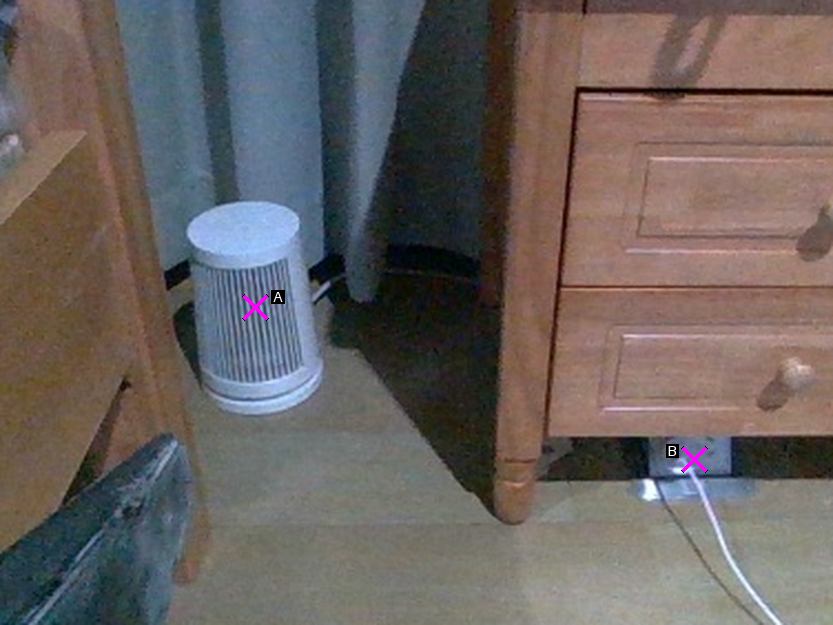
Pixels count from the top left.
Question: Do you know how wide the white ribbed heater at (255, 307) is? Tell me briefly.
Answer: Probably around 0.119 m.

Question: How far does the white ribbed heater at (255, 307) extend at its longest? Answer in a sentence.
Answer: I'd put the white ribbed heater at (255, 307) at 0.220 m.

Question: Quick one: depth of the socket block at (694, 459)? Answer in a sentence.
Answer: I'd estimate 0.859 m.

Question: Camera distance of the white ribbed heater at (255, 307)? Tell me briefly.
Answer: Estimated at 0.865 m.

